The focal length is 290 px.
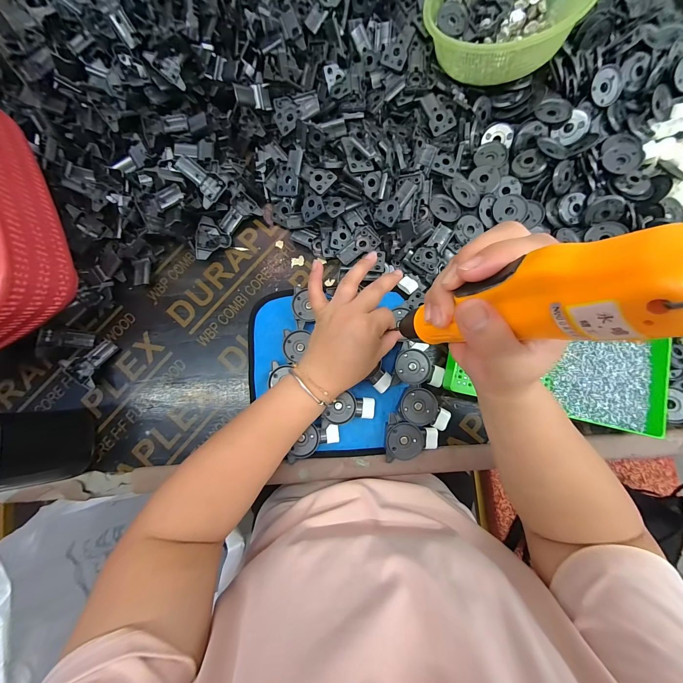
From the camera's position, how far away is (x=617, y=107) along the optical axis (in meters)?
0.372

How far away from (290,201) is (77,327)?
0.329 metres

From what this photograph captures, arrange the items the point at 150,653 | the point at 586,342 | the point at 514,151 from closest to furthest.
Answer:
the point at 150,653
the point at 586,342
the point at 514,151

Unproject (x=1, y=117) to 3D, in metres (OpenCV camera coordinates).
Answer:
(-0.399, -0.263, 0.338)

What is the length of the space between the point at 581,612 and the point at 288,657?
204mm

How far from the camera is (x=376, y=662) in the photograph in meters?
0.183

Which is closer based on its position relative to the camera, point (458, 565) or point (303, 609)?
point (303, 609)

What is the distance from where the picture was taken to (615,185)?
37.2cm

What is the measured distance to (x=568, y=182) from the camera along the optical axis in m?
0.383

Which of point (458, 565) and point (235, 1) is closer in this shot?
point (458, 565)

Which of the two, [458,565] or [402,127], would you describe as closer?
[458,565]

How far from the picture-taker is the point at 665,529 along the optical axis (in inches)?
20.86

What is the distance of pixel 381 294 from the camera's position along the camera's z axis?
0.291 meters

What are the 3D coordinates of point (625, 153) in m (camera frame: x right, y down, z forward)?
(0.364, -0.241, 0.369)

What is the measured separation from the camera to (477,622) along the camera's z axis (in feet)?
0.636

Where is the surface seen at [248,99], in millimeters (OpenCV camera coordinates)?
(-123, -320, 381)

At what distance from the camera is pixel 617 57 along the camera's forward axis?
0.375 meters

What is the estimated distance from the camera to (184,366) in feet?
1.259

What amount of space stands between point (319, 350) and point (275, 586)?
19.6 cm

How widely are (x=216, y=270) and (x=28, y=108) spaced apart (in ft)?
1.083

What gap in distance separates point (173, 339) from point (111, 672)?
0.310 meters

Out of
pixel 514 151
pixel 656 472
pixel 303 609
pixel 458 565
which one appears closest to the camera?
pixel 303 609

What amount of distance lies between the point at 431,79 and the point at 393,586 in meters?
0.596
